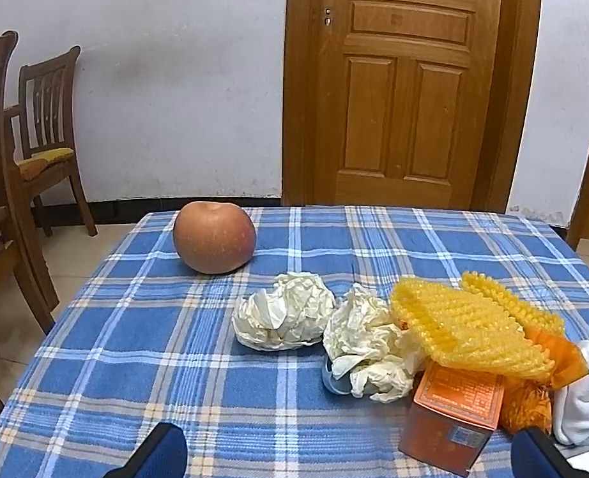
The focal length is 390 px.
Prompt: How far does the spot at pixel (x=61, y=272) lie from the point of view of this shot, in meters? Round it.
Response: 1.53m.

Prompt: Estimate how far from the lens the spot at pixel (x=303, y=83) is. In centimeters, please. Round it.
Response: 154cm.

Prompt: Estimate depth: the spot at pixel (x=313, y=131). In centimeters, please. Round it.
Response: 175cm.

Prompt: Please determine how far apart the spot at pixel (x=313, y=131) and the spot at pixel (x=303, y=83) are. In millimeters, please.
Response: 268mm.

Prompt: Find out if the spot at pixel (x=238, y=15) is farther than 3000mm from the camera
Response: No.

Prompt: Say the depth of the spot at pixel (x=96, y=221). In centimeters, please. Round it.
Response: 189cm.

